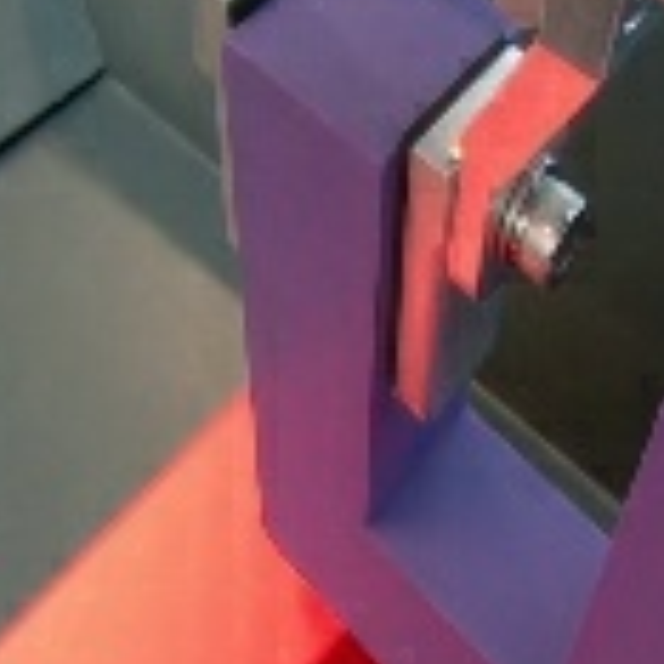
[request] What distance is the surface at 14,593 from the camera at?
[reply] 0.29 metres.
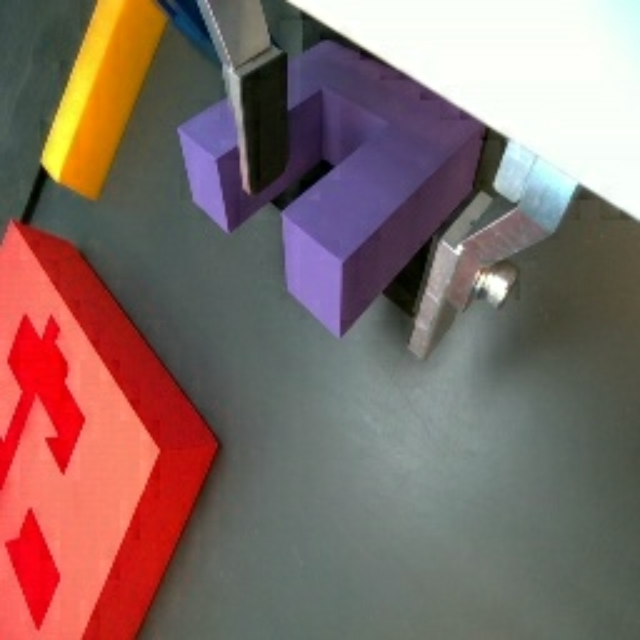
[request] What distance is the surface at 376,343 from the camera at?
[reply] 0.22 metres.
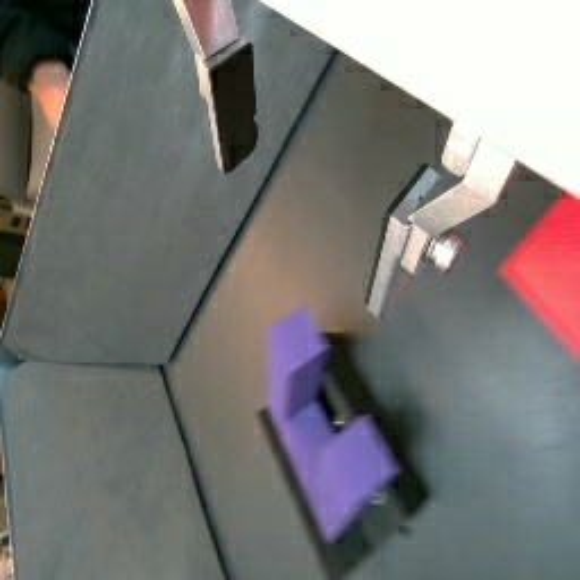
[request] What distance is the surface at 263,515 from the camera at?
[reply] 0.35 metres.
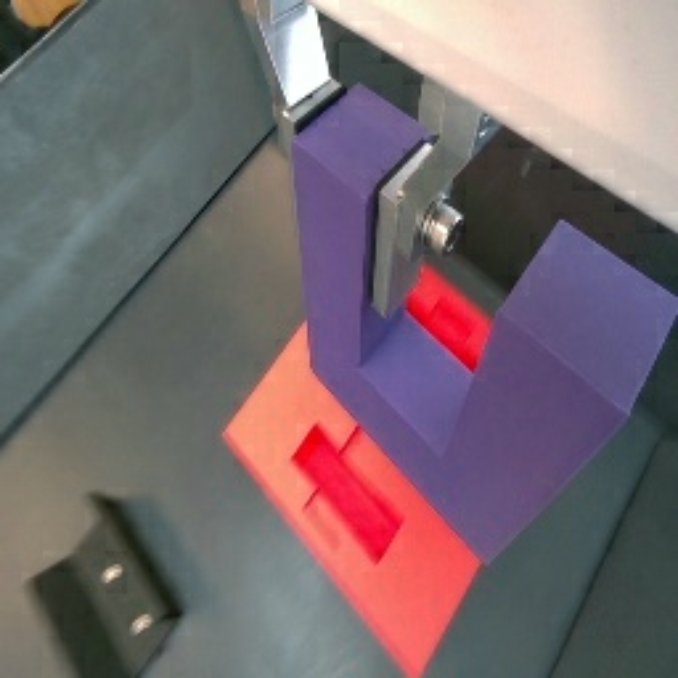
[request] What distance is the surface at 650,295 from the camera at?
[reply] 0.09 metres.
